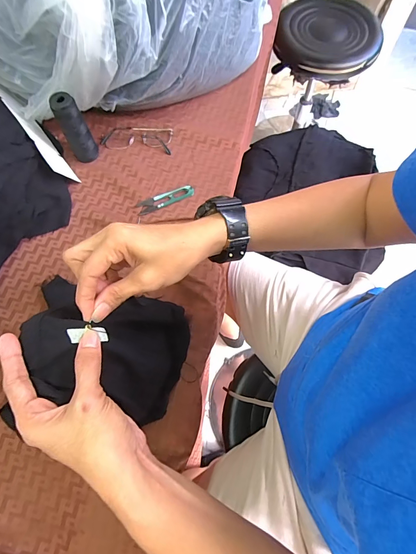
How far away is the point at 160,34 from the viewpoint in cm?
42.8

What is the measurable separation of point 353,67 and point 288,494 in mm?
1011

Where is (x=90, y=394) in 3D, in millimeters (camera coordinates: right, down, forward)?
(-91, 91, 243)

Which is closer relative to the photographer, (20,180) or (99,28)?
(99,28)

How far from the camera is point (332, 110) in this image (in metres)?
1.377

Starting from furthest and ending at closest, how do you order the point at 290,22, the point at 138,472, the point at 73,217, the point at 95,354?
the point at 290,22
the point at 73,217
the point at 95,354
the point at 138,472

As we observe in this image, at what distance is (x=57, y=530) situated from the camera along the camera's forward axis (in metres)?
0.365

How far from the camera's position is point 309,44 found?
33.89 inches

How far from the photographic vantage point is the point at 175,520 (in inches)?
9.31

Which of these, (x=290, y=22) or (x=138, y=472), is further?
(x=290, y=22)

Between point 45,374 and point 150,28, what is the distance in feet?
1.488

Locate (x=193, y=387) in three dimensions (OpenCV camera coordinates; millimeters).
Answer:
(-19, 149, 423)

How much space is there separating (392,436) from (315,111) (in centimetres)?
145.3

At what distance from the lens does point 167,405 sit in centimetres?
41.3

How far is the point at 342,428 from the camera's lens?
1.027 feet

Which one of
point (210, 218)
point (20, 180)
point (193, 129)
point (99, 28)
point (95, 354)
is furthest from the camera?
point (193, 129)

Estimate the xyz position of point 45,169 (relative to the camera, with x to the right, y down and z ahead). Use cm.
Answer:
(-25.7, -17.0, 48.8)

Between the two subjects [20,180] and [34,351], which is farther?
[20,180]

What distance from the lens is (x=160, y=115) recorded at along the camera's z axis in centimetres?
59.1

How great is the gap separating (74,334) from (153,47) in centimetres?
40.9

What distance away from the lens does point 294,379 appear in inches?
17.56

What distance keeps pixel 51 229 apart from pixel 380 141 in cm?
154.0

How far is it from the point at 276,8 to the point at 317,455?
40.10 inches
